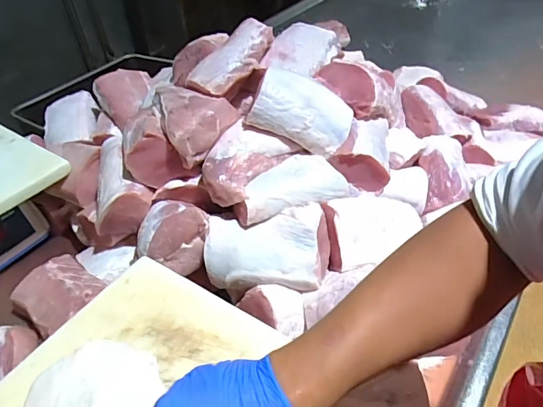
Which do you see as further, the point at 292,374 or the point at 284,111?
the point at 284,111

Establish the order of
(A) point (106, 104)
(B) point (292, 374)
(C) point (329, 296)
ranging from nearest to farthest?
(B) point (292, 374)
(C) point (329, 296)
(A) point (106, 104)

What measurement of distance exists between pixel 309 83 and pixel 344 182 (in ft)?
0.599

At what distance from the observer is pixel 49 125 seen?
980 mm

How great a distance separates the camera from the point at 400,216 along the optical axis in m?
0.721

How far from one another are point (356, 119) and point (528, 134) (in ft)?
1.605

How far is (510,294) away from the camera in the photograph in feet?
1.126

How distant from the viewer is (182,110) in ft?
2.275

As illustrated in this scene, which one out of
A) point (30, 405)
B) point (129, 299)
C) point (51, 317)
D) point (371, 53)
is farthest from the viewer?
point (371, 53)

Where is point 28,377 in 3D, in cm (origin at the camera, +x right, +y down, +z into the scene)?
(-26.0, 18.6, 45.9)

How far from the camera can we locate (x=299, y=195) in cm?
65.7

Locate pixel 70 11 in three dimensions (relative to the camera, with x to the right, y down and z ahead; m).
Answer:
(-1.137, -1.091, 2.431)

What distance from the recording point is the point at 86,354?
15.63 inches

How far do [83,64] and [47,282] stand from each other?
2206 mm

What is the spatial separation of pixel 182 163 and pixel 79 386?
0.396 meters

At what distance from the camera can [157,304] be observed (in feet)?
1.703

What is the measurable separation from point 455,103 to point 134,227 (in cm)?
78.6

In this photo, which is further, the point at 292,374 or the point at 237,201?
the point at 237,201

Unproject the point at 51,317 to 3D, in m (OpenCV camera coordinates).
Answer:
(-0.345, 0.179, 0.671)

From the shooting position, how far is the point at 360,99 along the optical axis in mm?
721

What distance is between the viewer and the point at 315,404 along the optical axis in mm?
297

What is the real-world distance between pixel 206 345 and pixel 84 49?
2559mm
